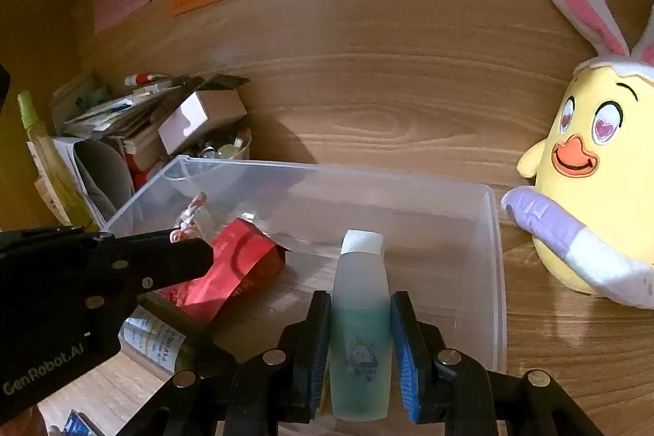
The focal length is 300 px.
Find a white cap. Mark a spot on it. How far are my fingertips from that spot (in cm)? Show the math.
Where the fingertips would meet: pixel (359, 310), depth ≈ 12.9 cm
White cap: pixel (356, 239), depth ≈ 19.4 cm
Ahead = object depth − fingertip depth = 19.4 − 12.9 = 6.5 cm
Right of the fingertips ≈ -0.2 cm
Down from the fingertips ≈ -2.9 cm
Straight-line distance = √(ahead² + right² + down²) = √(6.5² + (-0.2)² + (-2.9)²) = 7.1 cm
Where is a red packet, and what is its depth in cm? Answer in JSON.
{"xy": [246, 259], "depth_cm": 20.0}
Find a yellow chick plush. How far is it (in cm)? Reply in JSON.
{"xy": [602, 170], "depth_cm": 12.9}
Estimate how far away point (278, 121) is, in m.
0.309
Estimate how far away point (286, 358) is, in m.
0.080
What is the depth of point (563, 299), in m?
0.190
